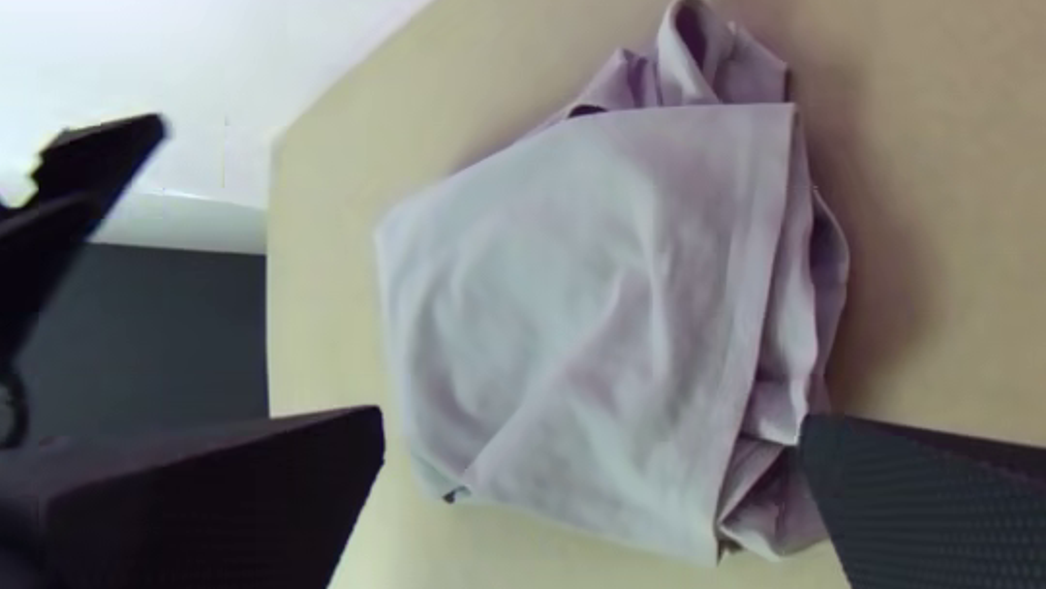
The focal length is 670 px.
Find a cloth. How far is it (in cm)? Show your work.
Position in the image: (613, 272)
Edges: (596, 76), (638, 545)
Apparent size = √((638 - 596)² + (545 - 76)²) = 471 px
Actual size ≈ 21.1 cm
Depth = focal length × actual size / apparent size = 670 × 21.1 / 471 = 30.0 cm
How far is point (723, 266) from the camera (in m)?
0.238
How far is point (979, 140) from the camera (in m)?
0.206
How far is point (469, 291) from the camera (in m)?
0.353
